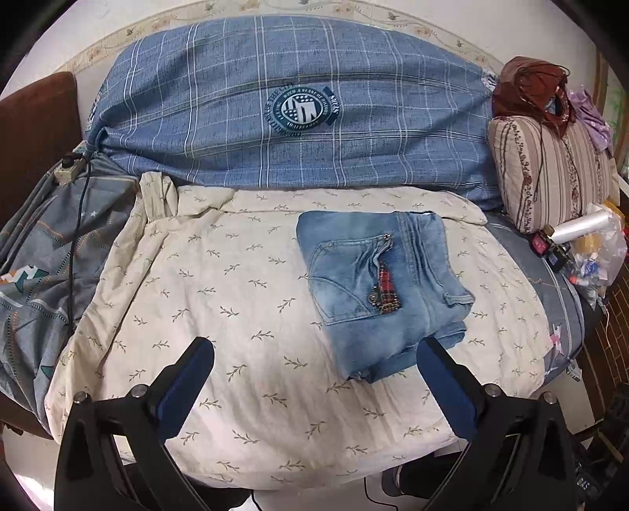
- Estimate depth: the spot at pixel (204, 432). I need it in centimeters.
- Around 19.5 centimetres
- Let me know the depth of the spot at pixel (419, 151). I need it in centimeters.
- Around 50.5 centimetres
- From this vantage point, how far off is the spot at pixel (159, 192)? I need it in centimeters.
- Around 38.5 centimetres
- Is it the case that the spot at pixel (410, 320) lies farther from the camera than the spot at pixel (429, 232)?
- Nope
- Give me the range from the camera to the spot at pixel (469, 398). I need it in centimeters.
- Around 6.1 centimetres
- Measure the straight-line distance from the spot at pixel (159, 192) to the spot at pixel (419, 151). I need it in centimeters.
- Around 59.4 centimetres
